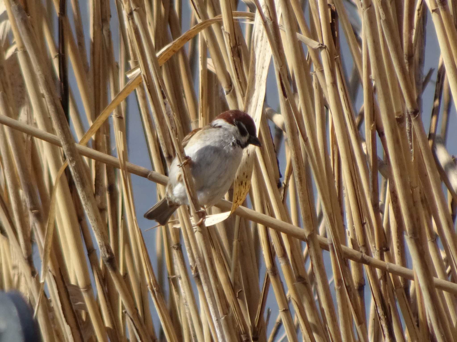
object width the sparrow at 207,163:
5.3 cm
